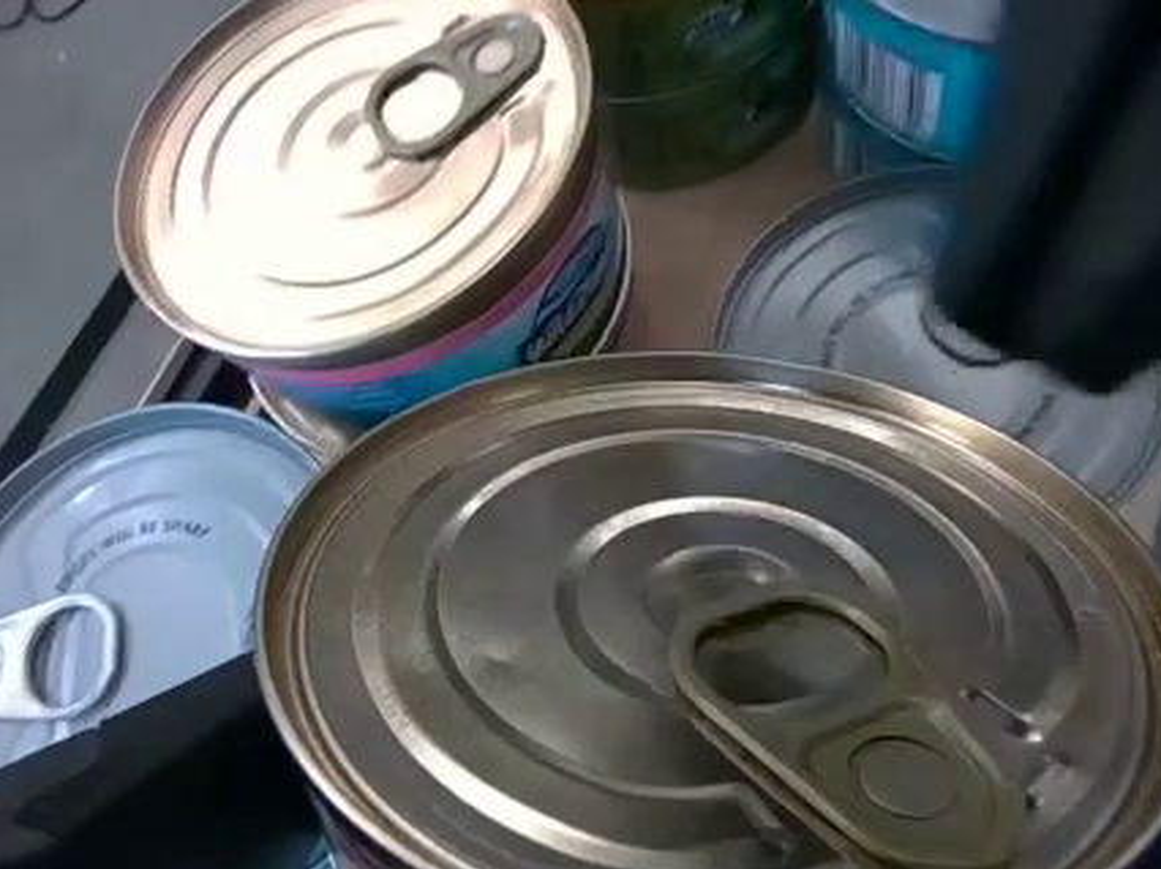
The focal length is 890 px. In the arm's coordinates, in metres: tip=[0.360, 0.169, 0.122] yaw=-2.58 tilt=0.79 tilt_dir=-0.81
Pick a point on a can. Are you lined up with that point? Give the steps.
Can: pixel (731, 712)
Where the gripper would land if it went straight down: (697, 653)
Error right in the picture ≈ 0.006 m
Error up in the picture ≈ -0.015 m
Picture right, in the arm's axes = (cos(yaw), sin(yaw)) = (cos(-2.58), sin(-2.58)) = (-0.846, -0.533)
Picture up, in the arm's axes = (-sin(yaw), cos(yaw)) = (0.533, -0.846)
Move = error right · picture right + error up · picture up = 0.006 · (-0.846, -0.533) + (-0.015) · (0.533, -0.846) = (-0.013, 0.009) m
Target = tip + move = (0.360, 0.169) + (-0.013, 0.009) = (0.347, 0.178) m
Distance to move = √((-0.013)² + 0.009²) = 0.016 m
Lined up (within 0.02 m)? 0.016 < 0.02, so yes
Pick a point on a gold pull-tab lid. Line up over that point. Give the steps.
Gold pull-tab lid: pixel (859, 750)
Where the gripper would land if it went straight down: (697, 653)
Error right in the picture ≈ 0.016 m
Error up in the picture ≈ -0.017 m
Picture right, in the arm's axes = (cos(yaw), sin(yaw)) = (cos(-2.58), sin(-2.58)) = (-0.846, -0.533)
Picture up, in the arm's axes = (-sin(yaw), cos(yaw)) = (0.533, -0.846)
Move = error right · picture right + error up · picture up = 0.016 · (-0.846, -0.533) + (-0.017) · (0.533, -0.846) = (-0.023, 0.006) m
Target = tip + move = (0.360, 0.169) + (-0.023, 0.006) = (0.337, 0.175) m
Distance to move = √((-0.023)² + 0.006²) = 0.024 m
Lined up already (within 0.02 m)? 0.024 ≥ 0.02, so no
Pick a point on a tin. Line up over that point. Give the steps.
Tin: pixel (1088, 431)
Where the gripper would land if it went straight down: (697, 653)
Error right in the picture ≈ 0.076 m
Error up in the picture ≈ 0.060 m
Picture right, in the arm's axes = (cos(yaw), sin(yaw)) = (cos(-2.58), sin(-2.58)) = (-0.846, -0.533)
Picture up, in the arm's axes = (-sin(yaw), cos(yaw)) = (0.533, -0.846)
Move = error right · picture right + error up · picture up = 0.076 · (-0.846, -0.533) + 0.060 · (0.533, -0.846) = (-0.032, -0.091) m
Target = tip + move = (0.360, 0.169) + (-0.032, -0.091) = (0.328, 0.078) m
Distance to move = √((-0.032)² + (-0.091)²) = 0.096 m
Lined up already (within 0.02 m)? 0.096 ≥ 0.02, so no
